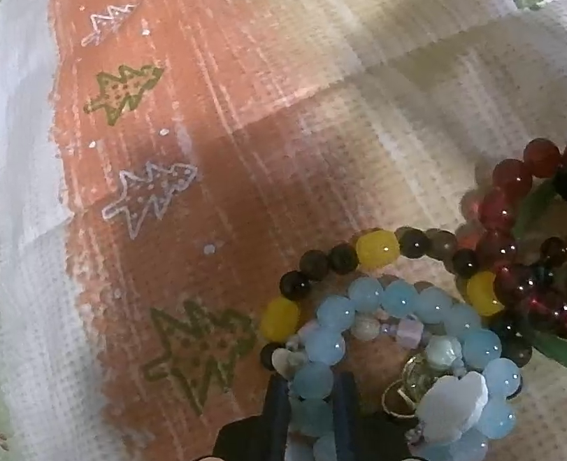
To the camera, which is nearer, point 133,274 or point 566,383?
point 566,383

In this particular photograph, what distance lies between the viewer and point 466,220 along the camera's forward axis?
0.131 m

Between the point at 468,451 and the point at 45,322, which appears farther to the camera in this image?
the point at 45,322

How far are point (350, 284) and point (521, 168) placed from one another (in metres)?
0.068

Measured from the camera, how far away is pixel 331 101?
0.160 metres

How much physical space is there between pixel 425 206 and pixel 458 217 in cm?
1.2

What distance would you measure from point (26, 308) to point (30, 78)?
0.490 ft

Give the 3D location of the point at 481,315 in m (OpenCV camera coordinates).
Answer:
(0.060, 0.025, 0.119)

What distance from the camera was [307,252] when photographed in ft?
0.459

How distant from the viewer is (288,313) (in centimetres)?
13.3

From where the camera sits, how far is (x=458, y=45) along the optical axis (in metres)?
0.154

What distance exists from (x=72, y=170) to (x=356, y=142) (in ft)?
0.420

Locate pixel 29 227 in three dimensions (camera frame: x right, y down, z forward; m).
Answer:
(-0.121, -0.005, 0.180)

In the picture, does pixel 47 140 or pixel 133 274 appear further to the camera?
pixel 47 140

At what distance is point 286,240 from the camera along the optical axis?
14.4cm

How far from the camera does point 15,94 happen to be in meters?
0.224

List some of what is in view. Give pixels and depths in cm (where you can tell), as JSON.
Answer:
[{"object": "white flower charm", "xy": [453, 408], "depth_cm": 10.0}, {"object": "pale blue bead bracelet", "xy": [414, 306]}]

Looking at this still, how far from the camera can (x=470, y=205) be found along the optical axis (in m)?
0.133
